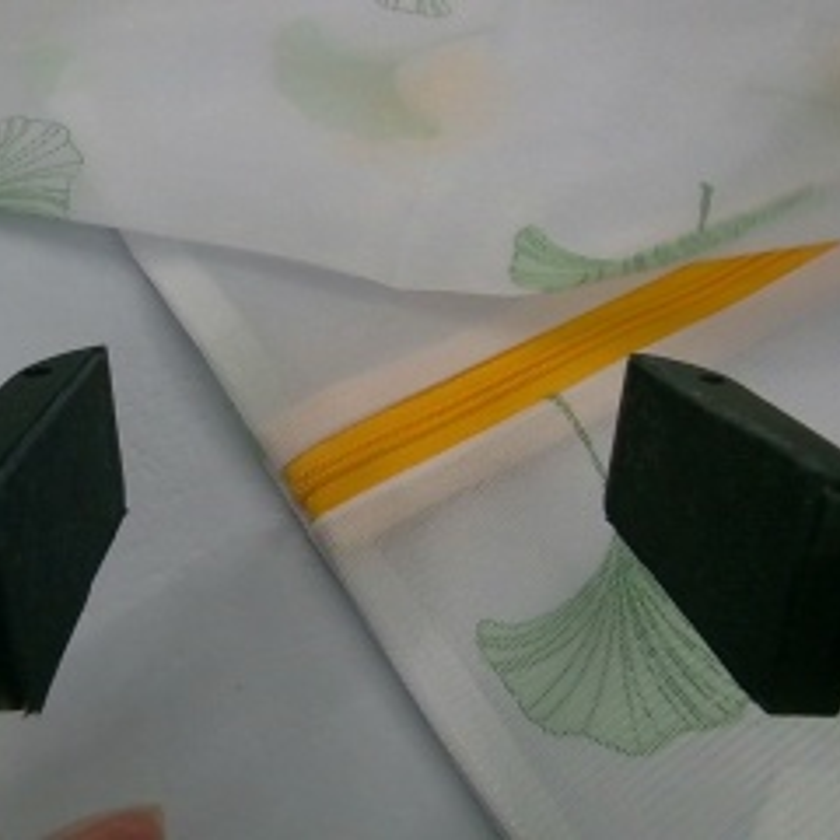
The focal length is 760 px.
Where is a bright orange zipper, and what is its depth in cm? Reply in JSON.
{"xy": [551, 358], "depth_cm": 15.4}
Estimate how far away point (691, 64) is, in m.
0.20
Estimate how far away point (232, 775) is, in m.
0.12
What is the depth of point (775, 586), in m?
0.08
